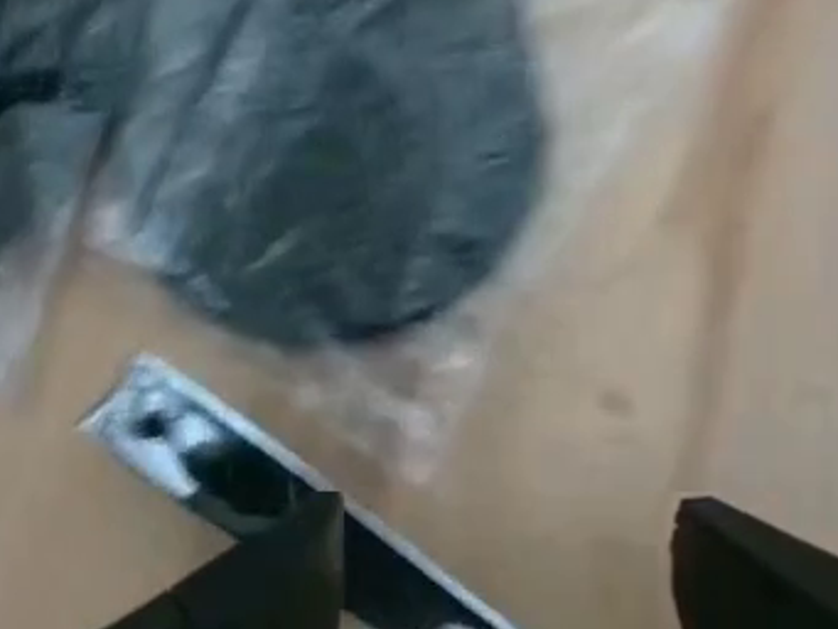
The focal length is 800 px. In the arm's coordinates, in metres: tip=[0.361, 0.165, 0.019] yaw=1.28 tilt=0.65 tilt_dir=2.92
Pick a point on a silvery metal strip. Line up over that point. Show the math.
Silvery metal strip: at (406, 605)
Where the gripper would land: (499, 537)
Offset right in the image: about -0.015 m
Offset up in the image: about -0.011 m
Image right, in the arm's axes = (cos(yaw), sin(yaw)) = (cos(1.28), sin(1.28)) = (0.287, 0.958)
Image up, in the arm's axes = (-sin(yaw), cos(yaw)) = (-0.958, 0.287)
Move = offset right * image right + offset up * image up = -0.015 * (0.287, 0.958) + (-0.011) * (-0.958, 0.287) = (0.006, -0.018) m
Goal = tip + move = (0.361, 0.165) + (0.006, -0.018) = (0.367, 0.147) m
Distance to move = sqrt(0.006^2 + (-0.018)^2) = 0.019 m
Lined up before the move (within 0.02 m)? 0.019 < 0.02, so yes
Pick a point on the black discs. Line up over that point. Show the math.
Black discs: at (301, 124)
Where the gripper would land: (499, 537)
Offset right in the image: about -0.032 m
Offset up in the image: about 0.069 m
Image right, in the arm's axes = (cos(yaw), sin(yaw)) = (cos(1.28), sin(1.28)) = (0.287, 0.958)
Image up, in the arm's axes = (-sin(yaw), cos(yaw)) = (-0.958, 0.287)
Move = offset right * image right + offset up * image up = -0.032 * (0.287, 0.958) + 0.069 * (-0.958, 0.287) = (-0.075, -0.011) m
Goal = tip + move = (0.361, 0.165) + (-0.075, -0.011) = (0.286, 0.154) m
Distance to move = sqrt((-0.075)^2 + (-0.011)^2) = 0.076 m
Lined up before the move (within 0.02 m)? 0.076 >= 0.02, so no
